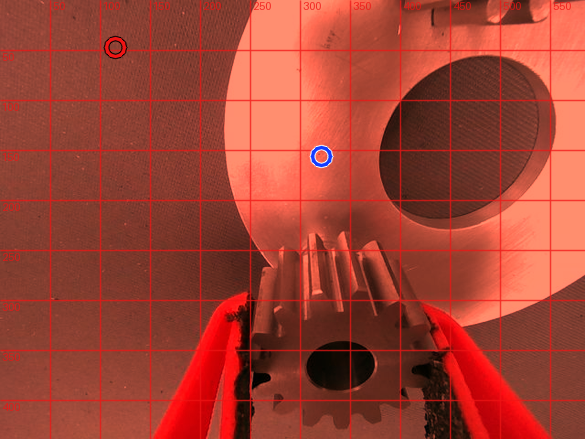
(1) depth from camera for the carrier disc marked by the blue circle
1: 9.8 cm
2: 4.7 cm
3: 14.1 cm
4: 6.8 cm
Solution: 1
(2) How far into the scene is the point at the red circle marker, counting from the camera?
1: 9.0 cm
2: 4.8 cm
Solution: 1
